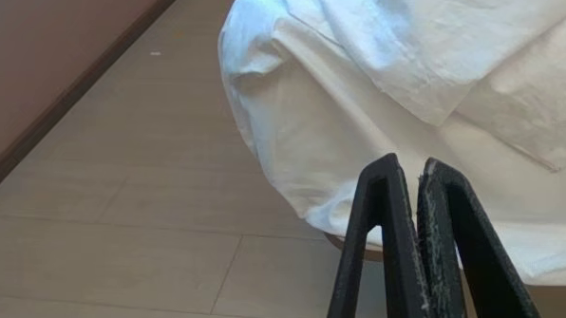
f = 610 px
What's the depth of point (444, 29) in this frame? A rough figure will do. Answer in a sentence. Answer: Point (444, 29) has a depth from the camera of 21 inches.
What is the distance between the camera and point (263, 33)? A rough figure will do. Answer in a sentence. Answer: The depth of point (263, 33) is 24 inches.
For this image, determine the depth of point (329, 99). A rough figure will do. Answer in a sentence. Answer: The depth of point (329, 99) is 24 inches.
Give me the depth of point (13, 311). A rough figure will do. Answer in a sentence. Answer: Point (13, 311) has a depth from the camera of 42 inches.
At what distance from the camera does point (550, 125) appear? A rough figure will do. Answer in a sentence. Answer: Seen from the camera, point (550, 125) lies at a depth of 22 inches.
From the camera, how far is point (253, 239)? A rough figure will do. Answer in a sentence. Answer: The depth at point (253, 239) is 45 inches.
Can you tell how far point (539, 59) is from the camera? A rough figure will do. Answer in a sentence. Answer: In this image, the depth of point (539, 59) is roughly 21 inches.
